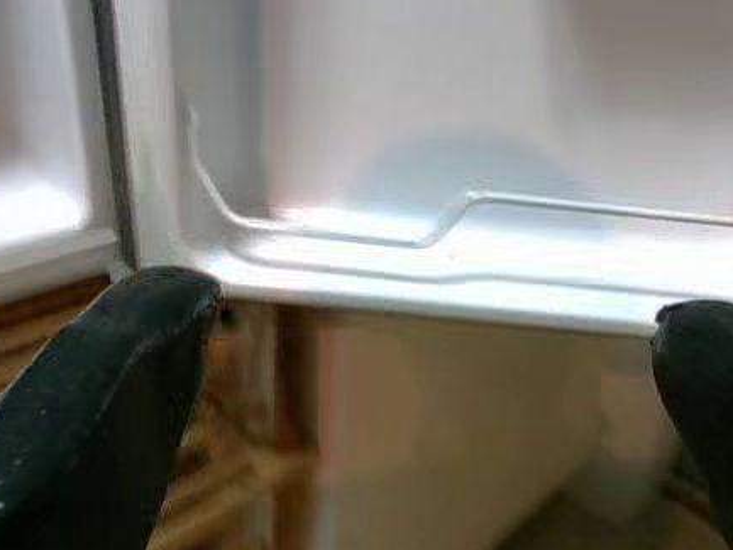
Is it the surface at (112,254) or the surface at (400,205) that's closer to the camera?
Checking the surface at (112,254) against the surface at (400,205), the one with less depth is the surface at (400,205).

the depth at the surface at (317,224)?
The surface at (317,224) has a depth from the camera of 14.0 in.

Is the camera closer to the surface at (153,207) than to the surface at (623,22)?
No.

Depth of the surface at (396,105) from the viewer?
The surface at (396,105) lies at roughly 13.1 in from the camera.

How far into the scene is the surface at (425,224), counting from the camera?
The depth of the surface at (425,224) is 13.9 in.

